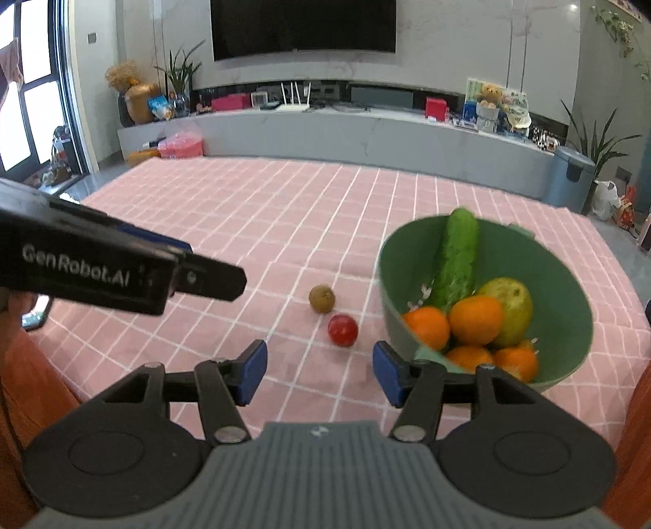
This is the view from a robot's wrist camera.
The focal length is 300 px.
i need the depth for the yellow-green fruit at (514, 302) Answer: 8.3 inches
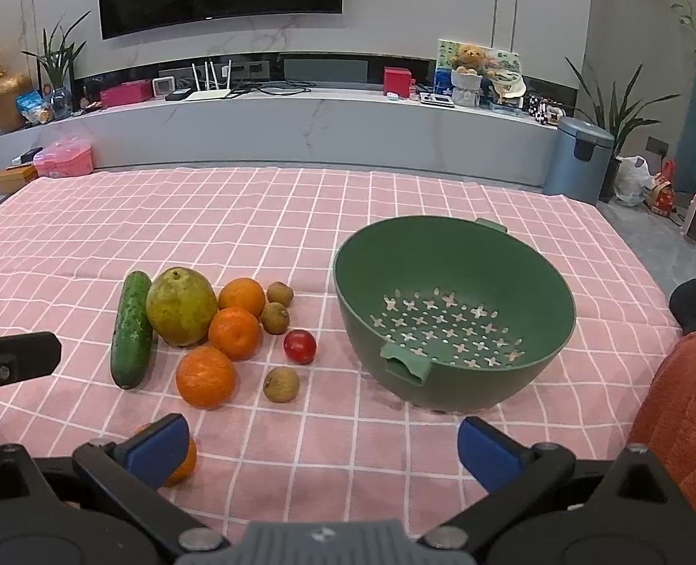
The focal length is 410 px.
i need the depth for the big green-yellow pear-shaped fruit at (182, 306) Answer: 12.5 inches
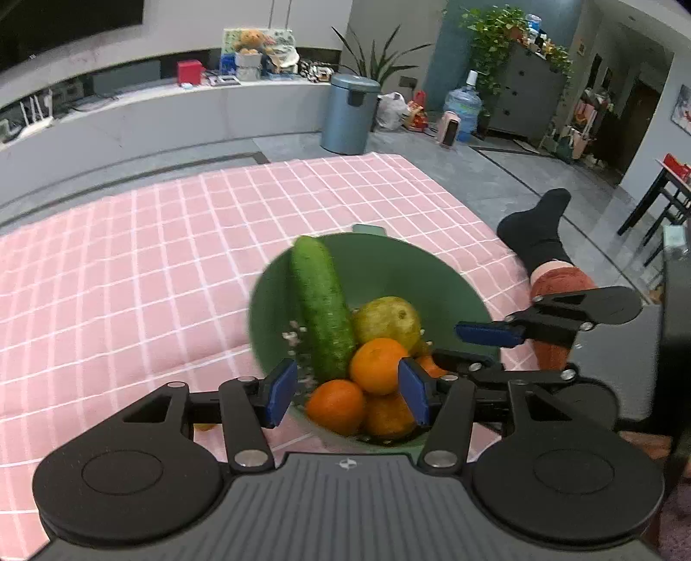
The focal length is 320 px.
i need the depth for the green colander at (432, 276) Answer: 11.7 inches
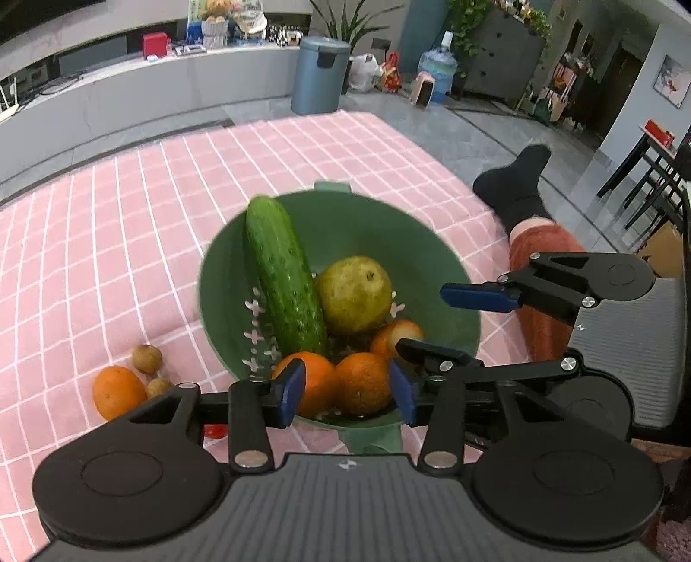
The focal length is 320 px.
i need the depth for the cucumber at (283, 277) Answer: 8.5 inches
